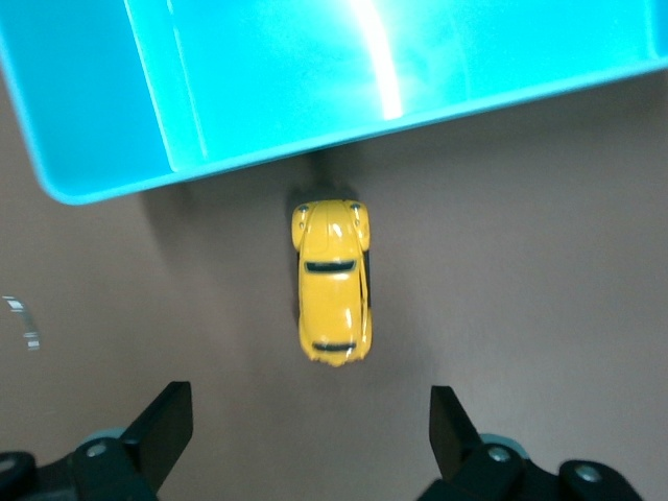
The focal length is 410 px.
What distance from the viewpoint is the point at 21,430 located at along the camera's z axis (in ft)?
0.995

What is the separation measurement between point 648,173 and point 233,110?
0.263 meters

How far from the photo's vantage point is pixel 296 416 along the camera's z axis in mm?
291

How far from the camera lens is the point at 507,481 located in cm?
9.5

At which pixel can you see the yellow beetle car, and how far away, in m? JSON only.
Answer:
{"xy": [334, 281], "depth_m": 0.235}

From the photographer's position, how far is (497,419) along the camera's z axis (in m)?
0.284

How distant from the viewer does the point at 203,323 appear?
28.1 centimetres

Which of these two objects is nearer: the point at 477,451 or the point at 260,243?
the point at 477,451

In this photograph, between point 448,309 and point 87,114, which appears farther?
point 448,309

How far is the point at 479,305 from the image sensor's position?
270mm

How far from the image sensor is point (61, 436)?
30.3cm

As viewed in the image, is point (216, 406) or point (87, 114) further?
point (216, 406)

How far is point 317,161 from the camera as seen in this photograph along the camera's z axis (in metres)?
0.259

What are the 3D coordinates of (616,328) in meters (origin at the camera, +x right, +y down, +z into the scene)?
(0.187, 0.049, 0.269)

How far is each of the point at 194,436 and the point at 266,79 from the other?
10.07 inches

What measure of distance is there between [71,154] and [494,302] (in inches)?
9.94

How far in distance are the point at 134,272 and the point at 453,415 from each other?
0.235 meters

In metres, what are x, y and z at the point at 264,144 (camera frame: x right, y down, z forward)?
(-0.046, -0.071, 0.258)
